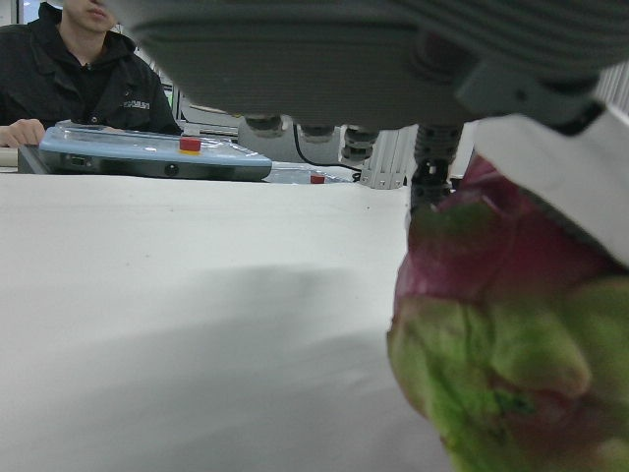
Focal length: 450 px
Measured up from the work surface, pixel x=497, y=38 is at 0.13 meters.
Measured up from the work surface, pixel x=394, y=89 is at 0.12 meters.
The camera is 0.11 meters above the work surface.
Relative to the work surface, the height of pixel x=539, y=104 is 0.12 meters.
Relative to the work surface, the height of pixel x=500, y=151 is 0.11 meters.
